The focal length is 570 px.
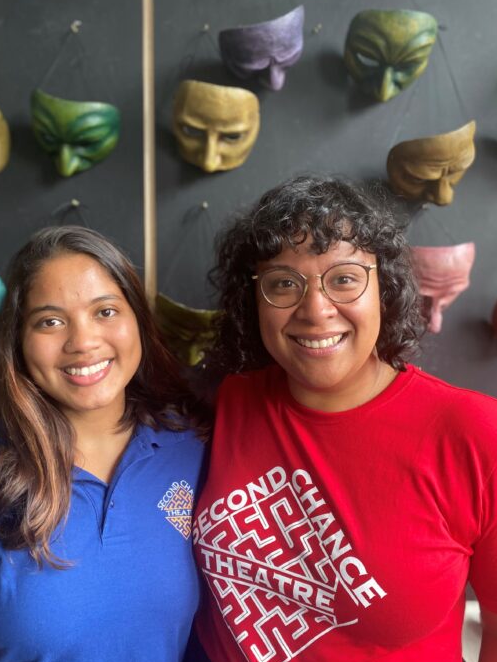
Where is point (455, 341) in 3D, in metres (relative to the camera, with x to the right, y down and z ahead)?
(0.48, 0.02, 1.34)

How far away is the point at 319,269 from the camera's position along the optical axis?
697 mm

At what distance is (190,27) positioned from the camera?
4.05 ft

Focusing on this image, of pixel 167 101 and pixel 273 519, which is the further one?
pixel 167 101

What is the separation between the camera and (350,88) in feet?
4.17

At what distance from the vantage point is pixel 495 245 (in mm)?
1320

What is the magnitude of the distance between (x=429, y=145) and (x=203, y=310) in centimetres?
57

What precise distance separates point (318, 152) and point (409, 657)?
3.22ft

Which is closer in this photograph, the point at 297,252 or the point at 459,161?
the point at 297,252

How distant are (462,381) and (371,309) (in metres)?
0.75

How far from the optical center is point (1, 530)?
0.68 meters

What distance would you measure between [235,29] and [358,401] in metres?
0.81

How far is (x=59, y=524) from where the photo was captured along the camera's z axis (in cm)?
70

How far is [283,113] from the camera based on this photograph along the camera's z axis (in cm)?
127

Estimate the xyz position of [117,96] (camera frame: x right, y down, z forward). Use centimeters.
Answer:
(-29, -51, 125)

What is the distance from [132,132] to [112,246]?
56 cm

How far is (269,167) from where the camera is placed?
1.27 meters

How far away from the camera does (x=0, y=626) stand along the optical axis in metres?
0.67

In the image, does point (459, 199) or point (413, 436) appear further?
point (459, 199)

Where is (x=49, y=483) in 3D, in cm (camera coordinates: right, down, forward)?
(-25, 19, 70)

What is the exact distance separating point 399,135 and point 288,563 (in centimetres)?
96
